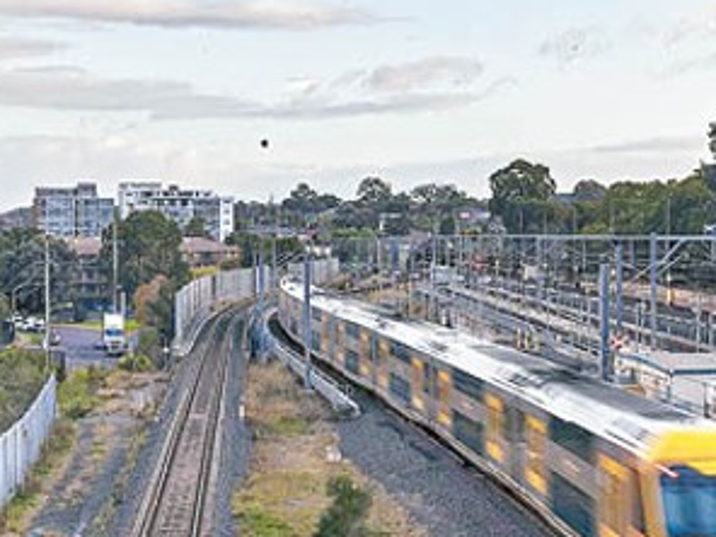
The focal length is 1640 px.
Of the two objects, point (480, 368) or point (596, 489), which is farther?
point (480, 368)

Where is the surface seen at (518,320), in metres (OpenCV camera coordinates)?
(5.89, 1.92, 60.86)

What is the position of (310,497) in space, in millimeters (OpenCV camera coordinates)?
(-998, 4852, 34660)

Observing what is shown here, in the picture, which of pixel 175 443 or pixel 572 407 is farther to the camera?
pixel 175 443

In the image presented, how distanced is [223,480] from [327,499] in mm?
3634

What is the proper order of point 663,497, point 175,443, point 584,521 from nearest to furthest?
1. point 663,497
2. point 584,521
3. point 175,443

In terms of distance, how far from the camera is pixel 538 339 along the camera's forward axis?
56764 mm

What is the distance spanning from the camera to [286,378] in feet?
198

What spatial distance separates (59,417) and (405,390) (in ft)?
41.3

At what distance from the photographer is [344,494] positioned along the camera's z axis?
25.3 meters

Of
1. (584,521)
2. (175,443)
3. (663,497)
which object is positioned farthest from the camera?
(175,443)

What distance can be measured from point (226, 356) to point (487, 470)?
142ft

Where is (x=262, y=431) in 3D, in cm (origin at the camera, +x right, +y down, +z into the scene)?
(-271, 464, 4638)

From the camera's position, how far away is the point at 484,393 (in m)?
32.3

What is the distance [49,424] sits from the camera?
46.2 m

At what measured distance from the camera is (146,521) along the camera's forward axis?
103ft

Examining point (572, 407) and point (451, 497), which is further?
point (451, 497)

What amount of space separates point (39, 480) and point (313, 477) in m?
6.65

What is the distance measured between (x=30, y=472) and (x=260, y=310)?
37881mm

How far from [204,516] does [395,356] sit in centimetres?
1370

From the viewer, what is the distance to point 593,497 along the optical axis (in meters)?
23.6

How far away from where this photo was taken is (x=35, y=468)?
39.9 metres

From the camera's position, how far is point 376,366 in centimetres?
4871
